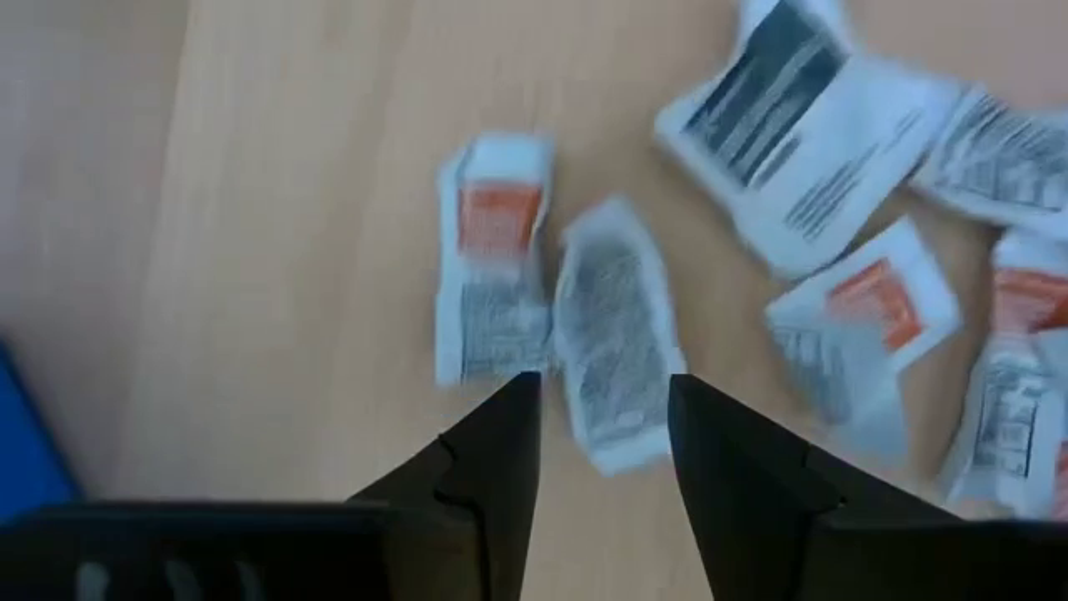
### In a mirror-image copy of the picture, is the white packet @ [613, 314] farther left than the small packet @ [798, 136]?
no

### If the white packet @ [613, 314] is to end up where the small packet @ [798, 136] is now, must it go right or left in the camera view?
right

